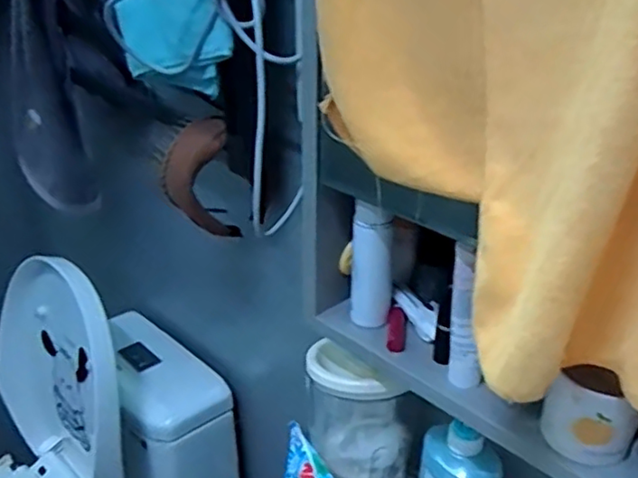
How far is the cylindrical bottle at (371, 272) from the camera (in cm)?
59.9
